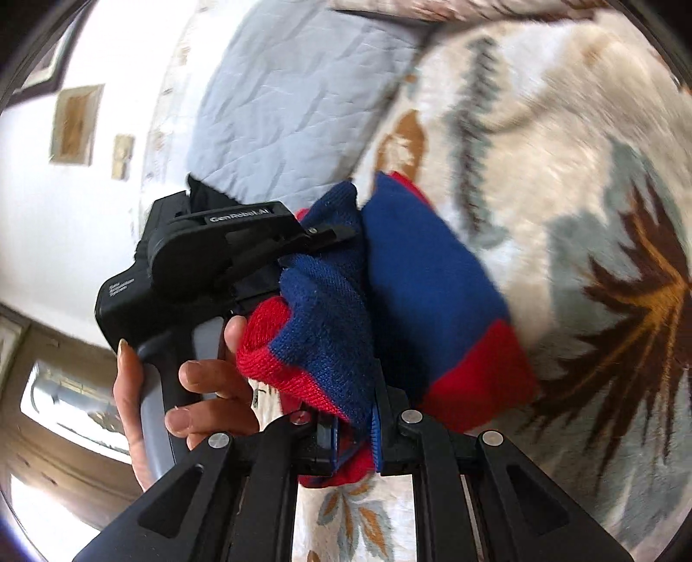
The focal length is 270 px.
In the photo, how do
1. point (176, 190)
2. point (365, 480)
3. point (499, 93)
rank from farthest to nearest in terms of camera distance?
1. point (176, 190)
2. point (365, 480)
3. point (499, 93)

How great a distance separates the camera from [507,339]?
0.106m

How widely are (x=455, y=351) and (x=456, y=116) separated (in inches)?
7.42

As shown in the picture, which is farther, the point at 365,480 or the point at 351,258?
the point at 365,480

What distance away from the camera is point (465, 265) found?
13.7 cm

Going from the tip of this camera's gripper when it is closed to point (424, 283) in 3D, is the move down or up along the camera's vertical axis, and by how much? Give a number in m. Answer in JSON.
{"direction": "up", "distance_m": 0.043}

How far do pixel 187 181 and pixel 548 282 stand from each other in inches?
33.72

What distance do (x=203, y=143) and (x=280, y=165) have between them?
0.642ft

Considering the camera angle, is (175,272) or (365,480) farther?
(365,480)

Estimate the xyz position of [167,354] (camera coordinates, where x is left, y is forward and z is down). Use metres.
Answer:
(0.093, 0.109, 0.030)

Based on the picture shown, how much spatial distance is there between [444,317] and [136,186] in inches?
40.02

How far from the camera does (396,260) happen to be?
6.45 inches

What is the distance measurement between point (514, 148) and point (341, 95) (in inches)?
11.25

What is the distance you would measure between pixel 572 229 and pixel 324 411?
127 mm

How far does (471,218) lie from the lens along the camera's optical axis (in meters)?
0.156

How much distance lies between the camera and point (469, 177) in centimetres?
16.2

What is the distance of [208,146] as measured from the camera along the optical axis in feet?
1.289

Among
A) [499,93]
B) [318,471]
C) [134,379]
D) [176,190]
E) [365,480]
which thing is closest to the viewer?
[318,471]

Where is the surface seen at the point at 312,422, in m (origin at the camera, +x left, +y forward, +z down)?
(0.012, 0.078, 0.040)

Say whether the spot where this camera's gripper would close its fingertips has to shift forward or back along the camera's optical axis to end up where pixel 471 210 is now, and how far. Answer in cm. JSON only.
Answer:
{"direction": "forward", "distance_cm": 2.8}

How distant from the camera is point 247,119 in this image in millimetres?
353

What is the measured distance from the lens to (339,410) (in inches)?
3.04

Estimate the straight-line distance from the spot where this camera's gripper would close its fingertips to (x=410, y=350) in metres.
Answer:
0.032

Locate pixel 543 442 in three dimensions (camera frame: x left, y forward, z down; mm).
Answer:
(-80, 77, 61)

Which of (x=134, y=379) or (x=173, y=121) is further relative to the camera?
(x=173, y=121)

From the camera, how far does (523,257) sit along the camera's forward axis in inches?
4.38

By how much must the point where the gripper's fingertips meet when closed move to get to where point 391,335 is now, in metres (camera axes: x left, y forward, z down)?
(-0.021, 0.018, -0.014)
